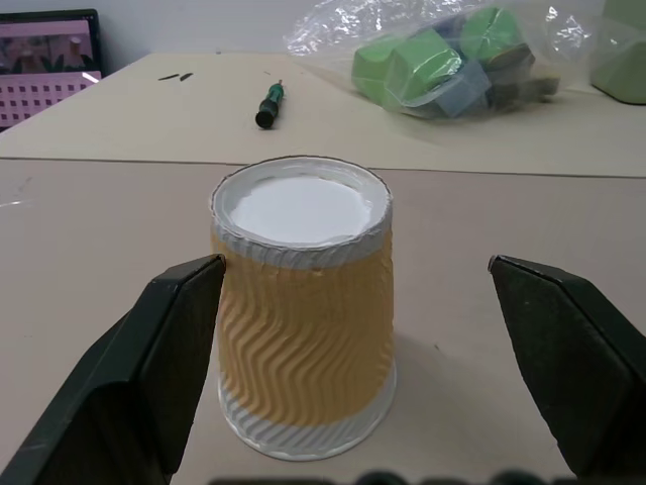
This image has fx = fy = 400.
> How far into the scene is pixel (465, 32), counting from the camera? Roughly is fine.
It's roughly 38 cm from the lens.
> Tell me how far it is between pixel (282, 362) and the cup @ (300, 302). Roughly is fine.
2 cm or so.
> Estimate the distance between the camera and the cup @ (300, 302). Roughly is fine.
Close to 11 cm.
